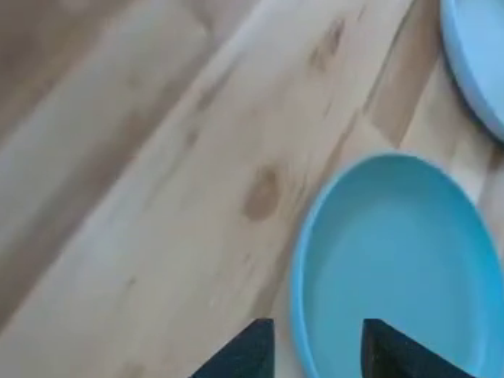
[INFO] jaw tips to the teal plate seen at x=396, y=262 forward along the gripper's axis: 8 inches
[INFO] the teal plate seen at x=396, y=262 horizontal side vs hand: right
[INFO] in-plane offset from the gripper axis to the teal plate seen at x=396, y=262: right by 3 inches, then down by 2 inches
